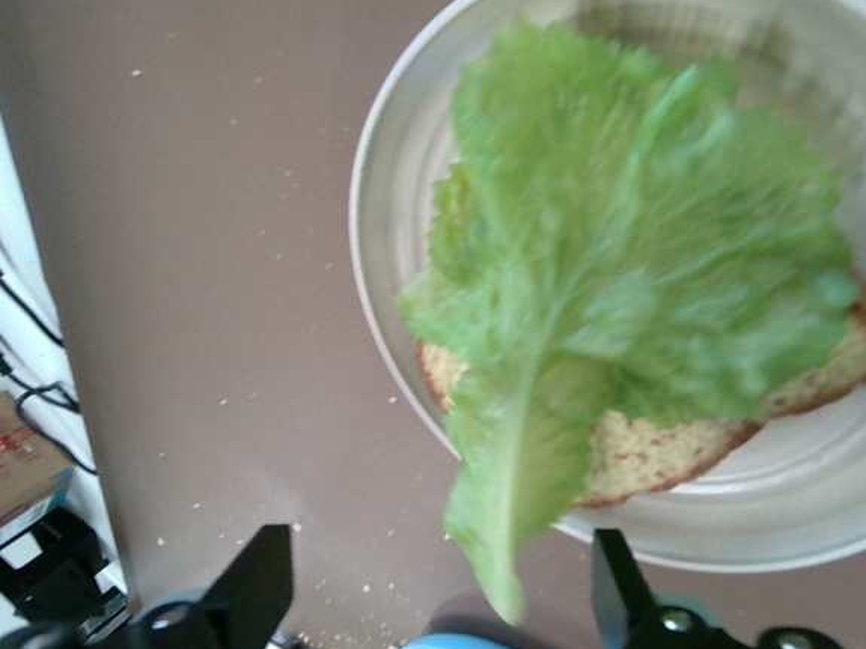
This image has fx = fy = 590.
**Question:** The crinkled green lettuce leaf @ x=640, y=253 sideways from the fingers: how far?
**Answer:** 1.8 inches right

